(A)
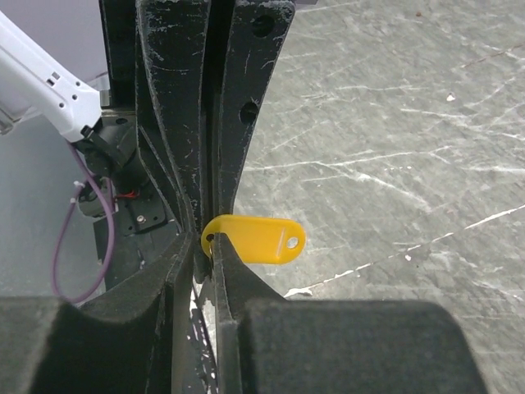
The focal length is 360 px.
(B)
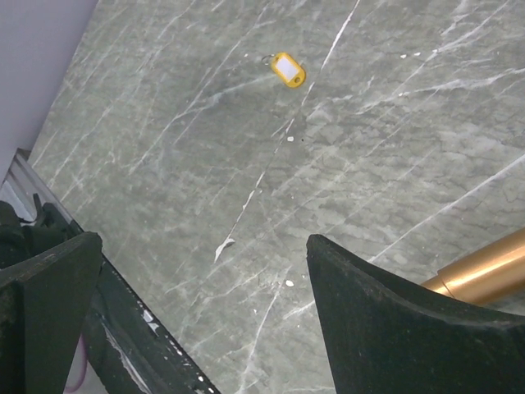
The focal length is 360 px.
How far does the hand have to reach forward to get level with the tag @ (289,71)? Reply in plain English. The approach depth from the fingertips to the tag @ (289,71) is about 26.1 centimetres.
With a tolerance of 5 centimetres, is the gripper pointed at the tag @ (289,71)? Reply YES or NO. NO
